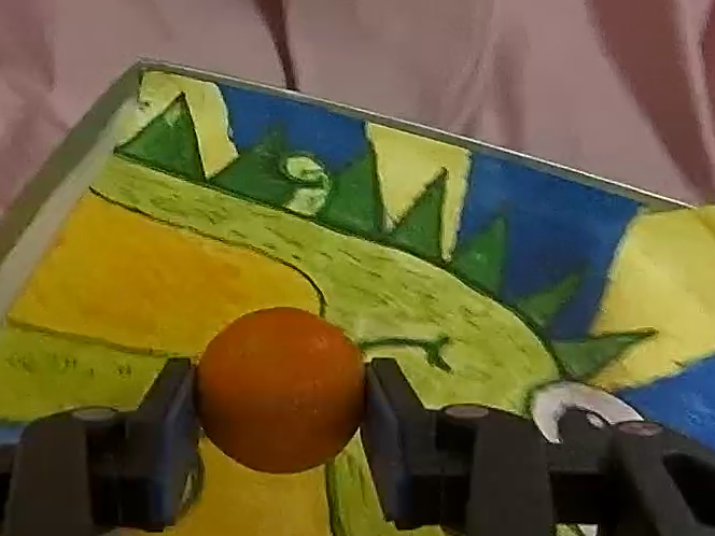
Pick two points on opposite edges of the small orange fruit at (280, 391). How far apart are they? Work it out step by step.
True size ~ 3.1 cm
Edges: (280, 307), (280, 474)
Apparent size = 474 - 307 = 167 px
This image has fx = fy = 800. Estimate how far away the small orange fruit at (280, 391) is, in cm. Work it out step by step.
Distance from the camera = focal length * true size / apparent size = 800 * 3.1 / 167 = 14.9 cm
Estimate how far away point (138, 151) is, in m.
0.39
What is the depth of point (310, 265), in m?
0.35
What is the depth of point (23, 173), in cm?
36.5
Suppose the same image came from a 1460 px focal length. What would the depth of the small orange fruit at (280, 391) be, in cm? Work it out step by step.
Distance from the camera = focal length * true size / apparent size = 1460 * 3.1 / 167 = 27.1 cm
